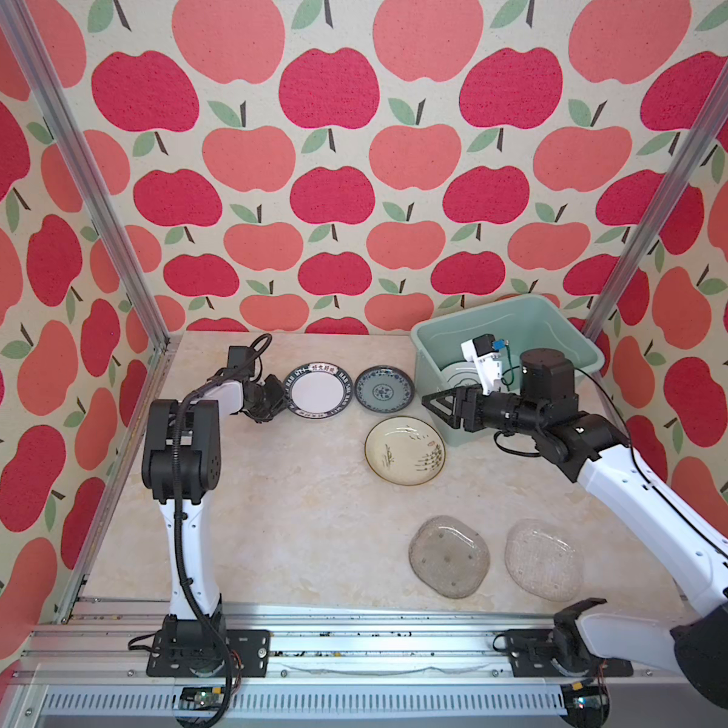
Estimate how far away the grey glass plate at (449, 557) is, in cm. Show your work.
True size ~ 14.7 cm
Endpoints: (423, 583), (475, 531)
Size in the image = sqrt((475 - 423)**2 + (583 - 531)**2) = 74 px
Focal length ~ 440 px
Distance from the camera = focal length * true size / size in the image = 440 * 14.7 / 74 = 87.4 cm
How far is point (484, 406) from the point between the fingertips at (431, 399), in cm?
10.7
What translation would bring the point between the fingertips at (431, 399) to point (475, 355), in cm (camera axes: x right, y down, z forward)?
5.6, -7.0, -7.0
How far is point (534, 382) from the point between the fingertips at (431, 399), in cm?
19.2
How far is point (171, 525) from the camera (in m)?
0.61
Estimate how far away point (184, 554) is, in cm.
62.4
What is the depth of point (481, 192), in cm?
96.9
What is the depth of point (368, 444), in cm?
98.8
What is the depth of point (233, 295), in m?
1.17
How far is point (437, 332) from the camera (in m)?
1.02
